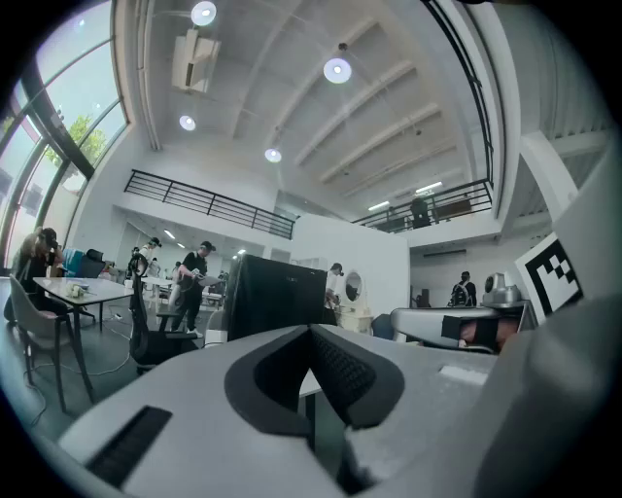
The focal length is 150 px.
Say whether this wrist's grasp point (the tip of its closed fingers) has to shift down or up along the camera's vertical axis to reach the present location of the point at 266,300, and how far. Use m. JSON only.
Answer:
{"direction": "down", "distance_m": 0.143}

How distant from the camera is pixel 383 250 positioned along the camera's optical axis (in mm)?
2472

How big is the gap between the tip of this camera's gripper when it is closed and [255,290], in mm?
478

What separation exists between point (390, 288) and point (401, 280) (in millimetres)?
234

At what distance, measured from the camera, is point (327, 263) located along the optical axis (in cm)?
354.1

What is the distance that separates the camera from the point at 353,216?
7.24 metres

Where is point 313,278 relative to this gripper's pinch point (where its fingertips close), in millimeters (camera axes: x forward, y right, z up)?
(571, 5, -81)

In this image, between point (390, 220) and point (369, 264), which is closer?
point (369, 264)

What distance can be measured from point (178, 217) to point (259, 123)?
3990 mm

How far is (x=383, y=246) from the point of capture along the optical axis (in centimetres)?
248.8

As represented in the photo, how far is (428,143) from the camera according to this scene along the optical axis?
11.649 ft

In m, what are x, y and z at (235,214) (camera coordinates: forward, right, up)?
(4.572, -2.527, 1.204)

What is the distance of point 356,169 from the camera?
17.947 ft

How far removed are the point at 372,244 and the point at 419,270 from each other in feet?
7.62

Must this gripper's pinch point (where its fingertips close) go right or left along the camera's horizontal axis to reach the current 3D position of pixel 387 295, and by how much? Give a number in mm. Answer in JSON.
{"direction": "right", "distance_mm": 1273}

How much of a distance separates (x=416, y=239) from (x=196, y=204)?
251.12 inches

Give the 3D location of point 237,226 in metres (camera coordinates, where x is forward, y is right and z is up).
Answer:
(4.583, -2.439, 0.802)

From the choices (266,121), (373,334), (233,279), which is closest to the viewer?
(233,279)

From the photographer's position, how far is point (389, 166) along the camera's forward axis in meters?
4.97

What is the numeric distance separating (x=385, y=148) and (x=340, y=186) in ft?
8.61

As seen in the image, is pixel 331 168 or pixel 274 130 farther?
pixel 331 168

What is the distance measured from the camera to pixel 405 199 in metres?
5.71

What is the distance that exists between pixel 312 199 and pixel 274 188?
1716mm

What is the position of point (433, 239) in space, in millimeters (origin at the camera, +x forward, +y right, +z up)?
(2836, 2872, 242)

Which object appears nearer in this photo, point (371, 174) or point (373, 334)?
point (373, 334)

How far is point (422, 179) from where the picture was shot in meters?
4.94

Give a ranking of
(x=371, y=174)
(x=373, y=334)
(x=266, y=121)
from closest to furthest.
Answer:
(x=373, y=334) → (x=266, y=121) → (x=371, y=174)
